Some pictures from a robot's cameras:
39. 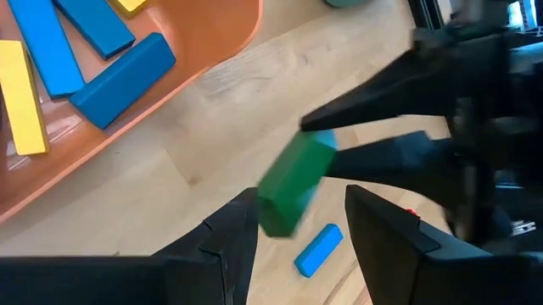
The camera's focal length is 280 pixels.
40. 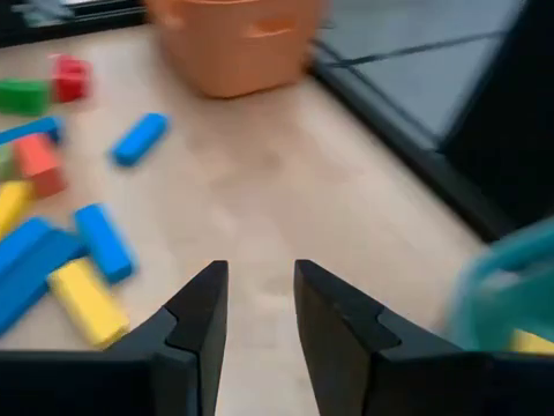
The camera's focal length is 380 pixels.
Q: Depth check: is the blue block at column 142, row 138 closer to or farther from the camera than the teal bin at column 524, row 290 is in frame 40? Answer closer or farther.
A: Farther.
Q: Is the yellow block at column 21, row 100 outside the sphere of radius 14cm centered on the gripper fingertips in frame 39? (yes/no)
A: Yes.
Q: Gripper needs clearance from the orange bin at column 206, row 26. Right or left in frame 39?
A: Right.
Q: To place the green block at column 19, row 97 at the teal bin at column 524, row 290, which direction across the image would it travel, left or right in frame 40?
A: Right.
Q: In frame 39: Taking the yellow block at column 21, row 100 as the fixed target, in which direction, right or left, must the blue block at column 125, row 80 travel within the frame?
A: Left.
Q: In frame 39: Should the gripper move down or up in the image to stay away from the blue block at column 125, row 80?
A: Down.
